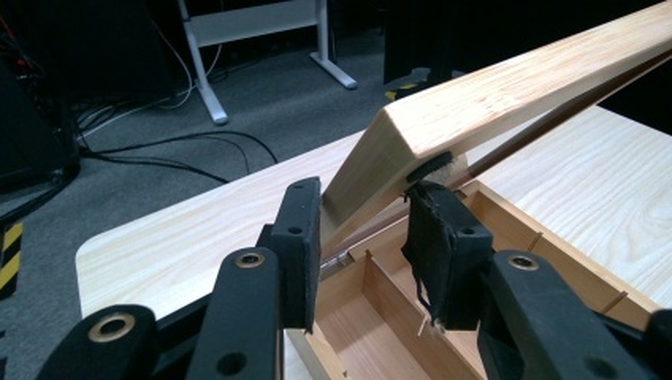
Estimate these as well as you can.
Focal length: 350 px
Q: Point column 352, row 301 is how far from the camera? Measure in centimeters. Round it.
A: Maybe 33 centimeters.
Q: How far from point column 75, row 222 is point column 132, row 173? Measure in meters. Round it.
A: Best guess: 0.30 meters.
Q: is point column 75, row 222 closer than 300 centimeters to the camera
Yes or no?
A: Yes
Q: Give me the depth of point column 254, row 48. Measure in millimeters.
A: The camera is 2382 millimeters from point column 254, row 48.
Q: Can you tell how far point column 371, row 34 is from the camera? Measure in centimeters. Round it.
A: Point column 371, row 34 sits about 269 centimeters away.
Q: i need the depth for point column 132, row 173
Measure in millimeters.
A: Point column 132, row 173 sits about 1469 millimeters away.
